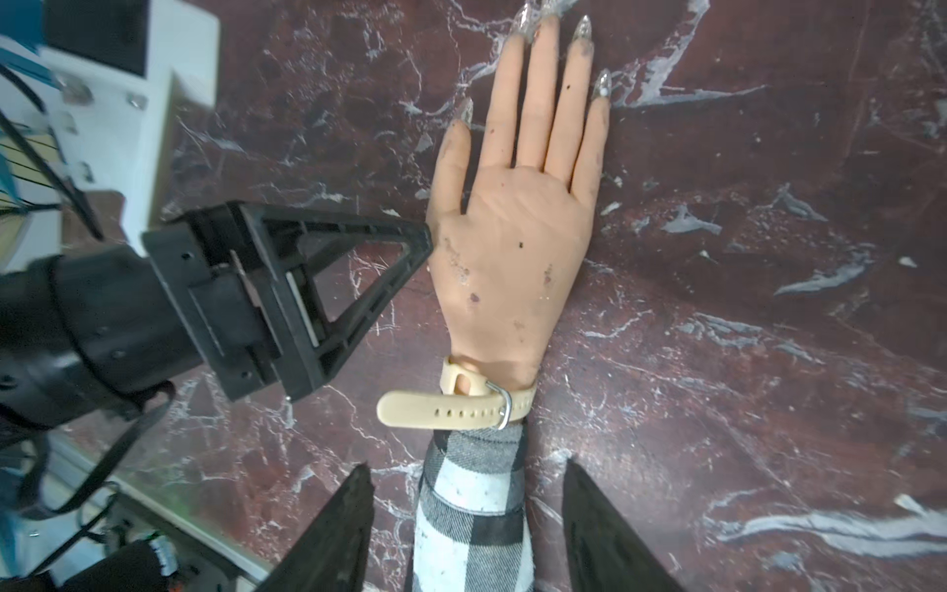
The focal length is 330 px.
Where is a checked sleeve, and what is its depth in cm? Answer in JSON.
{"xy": [477, 511], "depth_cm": 16.0}
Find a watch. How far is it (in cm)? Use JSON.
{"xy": [457, 408], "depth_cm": 14.5}
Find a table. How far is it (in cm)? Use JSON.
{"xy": [768, 307], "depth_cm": 16.4}
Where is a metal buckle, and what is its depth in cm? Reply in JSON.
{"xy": [504, 408], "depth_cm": 15.9}
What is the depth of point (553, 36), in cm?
17.3
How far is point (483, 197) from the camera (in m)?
0.177
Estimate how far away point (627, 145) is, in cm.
18.3
